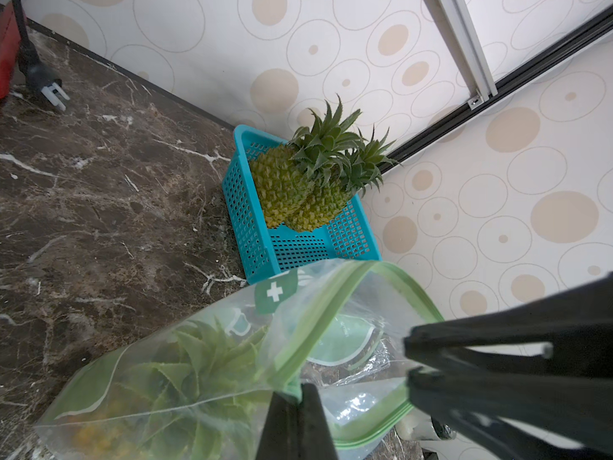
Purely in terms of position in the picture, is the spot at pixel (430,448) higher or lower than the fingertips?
lower

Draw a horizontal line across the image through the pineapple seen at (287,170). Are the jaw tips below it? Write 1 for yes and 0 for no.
1

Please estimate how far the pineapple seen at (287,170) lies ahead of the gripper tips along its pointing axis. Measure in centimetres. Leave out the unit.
37.3

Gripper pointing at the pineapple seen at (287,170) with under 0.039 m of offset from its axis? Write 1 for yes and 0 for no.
1

